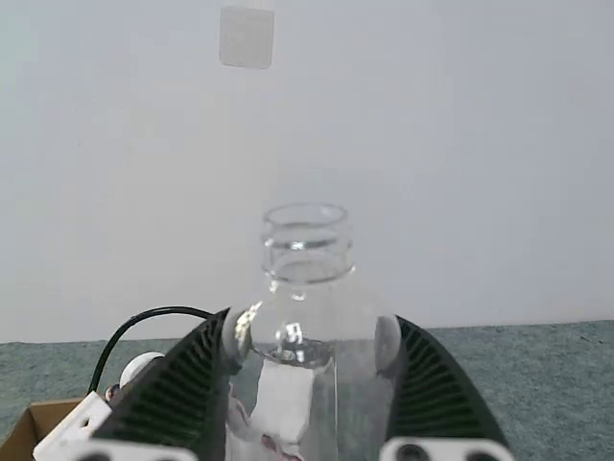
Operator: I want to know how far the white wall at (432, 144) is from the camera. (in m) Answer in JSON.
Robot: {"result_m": 0.533}
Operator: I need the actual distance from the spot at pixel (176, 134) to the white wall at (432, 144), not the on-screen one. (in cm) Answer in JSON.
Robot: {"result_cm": 30.8}
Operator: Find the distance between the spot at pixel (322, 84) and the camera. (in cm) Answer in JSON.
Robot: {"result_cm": 49.9}
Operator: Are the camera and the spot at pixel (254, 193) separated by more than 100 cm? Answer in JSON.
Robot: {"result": false}
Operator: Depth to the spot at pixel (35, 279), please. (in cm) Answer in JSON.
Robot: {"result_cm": 55.8}
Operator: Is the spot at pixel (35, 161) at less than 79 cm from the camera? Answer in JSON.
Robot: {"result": true}
